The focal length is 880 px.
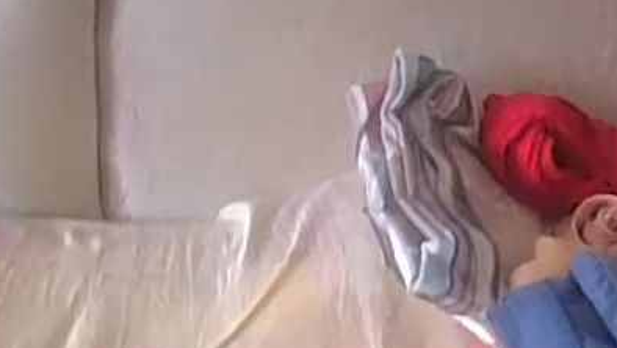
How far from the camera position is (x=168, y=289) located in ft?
2.37

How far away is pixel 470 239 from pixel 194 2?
1.034ft

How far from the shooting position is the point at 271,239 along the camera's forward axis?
0.77m

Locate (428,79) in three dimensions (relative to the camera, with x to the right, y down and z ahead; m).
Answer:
(0.099, -0.078, 0.726)

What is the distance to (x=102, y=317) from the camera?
0.71 m

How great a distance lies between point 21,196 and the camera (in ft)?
2.64

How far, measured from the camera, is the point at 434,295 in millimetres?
613

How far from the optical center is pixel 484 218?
68.7 centimetres

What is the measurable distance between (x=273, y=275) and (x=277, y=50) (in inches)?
8.03

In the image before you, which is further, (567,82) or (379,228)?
(567,82)

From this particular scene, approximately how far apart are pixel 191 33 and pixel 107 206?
0.19 metres

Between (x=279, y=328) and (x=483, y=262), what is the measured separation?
0.16m

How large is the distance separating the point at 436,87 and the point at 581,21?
0.18 meters

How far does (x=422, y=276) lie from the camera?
2.050 feet

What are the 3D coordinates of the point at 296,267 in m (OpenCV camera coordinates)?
(-0.009, 0.076, 0.721)

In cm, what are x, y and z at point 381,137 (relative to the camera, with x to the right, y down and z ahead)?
(6.0, -3.0, 72.0)

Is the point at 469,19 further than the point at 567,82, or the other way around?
the point at 567,82

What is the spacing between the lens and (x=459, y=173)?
2.328 feet

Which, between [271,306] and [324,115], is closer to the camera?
[271,306]

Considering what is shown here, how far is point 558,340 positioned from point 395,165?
0.651 feet

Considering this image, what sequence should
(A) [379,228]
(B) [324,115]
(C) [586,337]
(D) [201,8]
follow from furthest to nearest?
(B) [324,115] > (D) [201,8] > (A) [379,228] > (C) [586,337]

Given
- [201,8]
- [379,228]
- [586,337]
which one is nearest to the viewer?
[586,337]

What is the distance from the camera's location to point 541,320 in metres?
0.56
